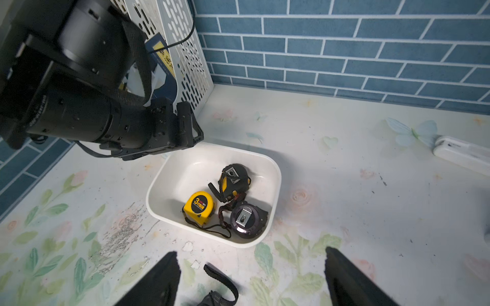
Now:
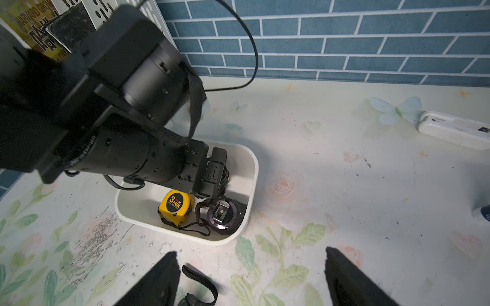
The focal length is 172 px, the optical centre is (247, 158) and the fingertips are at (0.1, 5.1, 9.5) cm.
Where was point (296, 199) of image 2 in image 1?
[314, 210]
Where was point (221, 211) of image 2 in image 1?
[243, 216]
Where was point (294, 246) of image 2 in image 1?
[311, 255]
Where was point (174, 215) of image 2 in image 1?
[198, 216]
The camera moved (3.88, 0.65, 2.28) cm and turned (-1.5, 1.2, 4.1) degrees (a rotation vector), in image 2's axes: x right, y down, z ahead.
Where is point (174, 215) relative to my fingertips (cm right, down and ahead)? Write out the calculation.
In image 1: (198, 216)
Lens distortion: small
Without the rotation = (198, 216) rotated by (1.5, -1.2, -4.1) degrees = (199, 215)
Disparity in x = 199 - 174 = 25 px
Pixels from centre = 199 - 247 = -48 px
Depth = (focal length * move right - pixels from centre * move ahead) / disparity = (172 * 3.88 - (-48) * 2.28) / 25 = (667.36 - (-109.44)) / 25 = 776.8 / 25 = 31.1 cm
Right of the camera: about -13.1 cm
Down from the camera: about 9.6 cm
Offset = (right, down, depth) - fingertips = (-13.1, 9.6, 31.1) - (0.1, 5.1, 9.5) = (-13.2, 4.5, 21.6) cm
Would the fingertips close on that exact spot? no
